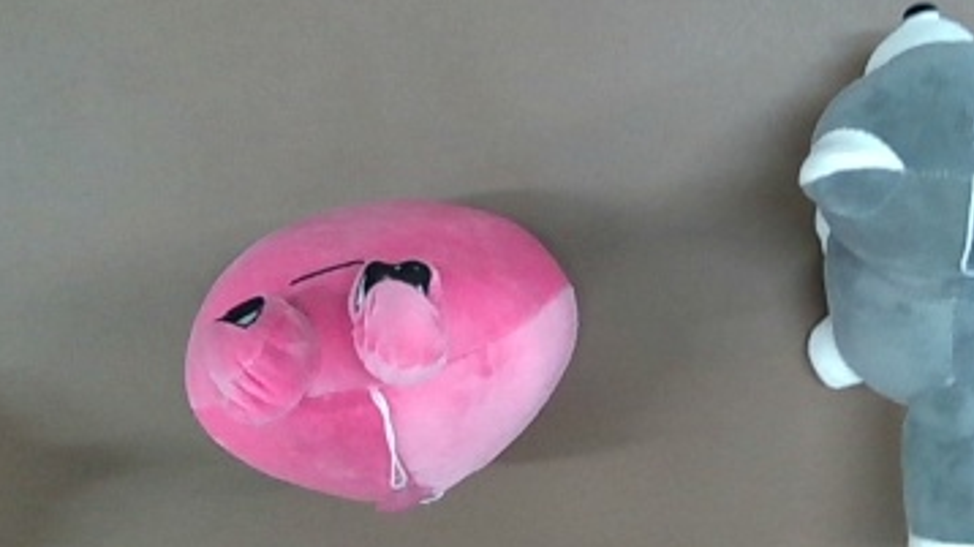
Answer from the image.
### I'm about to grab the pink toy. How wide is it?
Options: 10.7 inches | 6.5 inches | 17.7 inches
6.5 inches

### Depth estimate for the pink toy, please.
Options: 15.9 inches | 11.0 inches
15.9 inches

